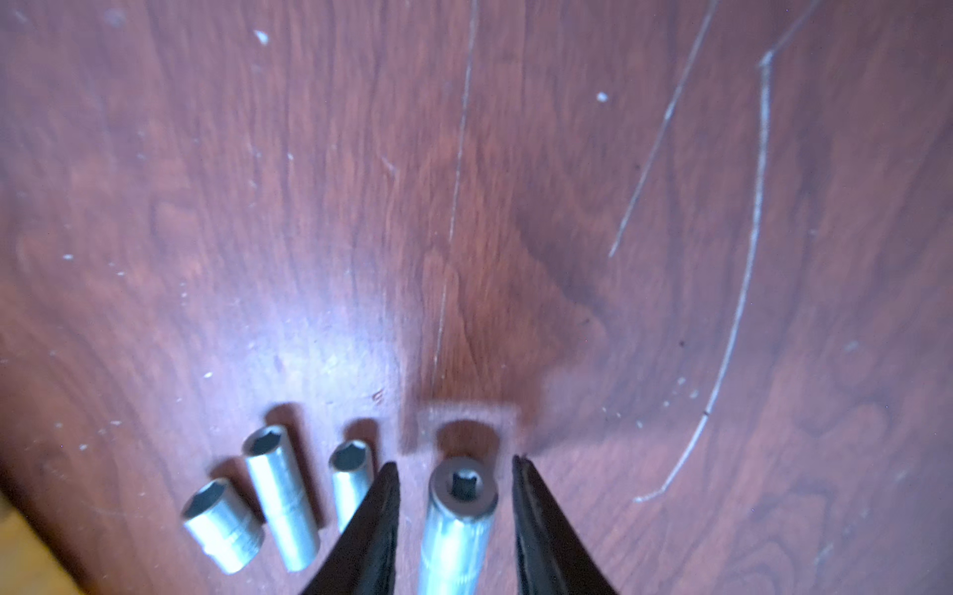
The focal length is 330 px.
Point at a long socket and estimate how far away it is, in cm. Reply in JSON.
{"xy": [266, 449], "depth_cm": 9.2}
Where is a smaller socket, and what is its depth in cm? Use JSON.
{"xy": [220, 521], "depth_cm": 10.0}
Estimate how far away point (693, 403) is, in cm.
9.2
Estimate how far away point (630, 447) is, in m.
0.098
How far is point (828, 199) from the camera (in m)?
0.071
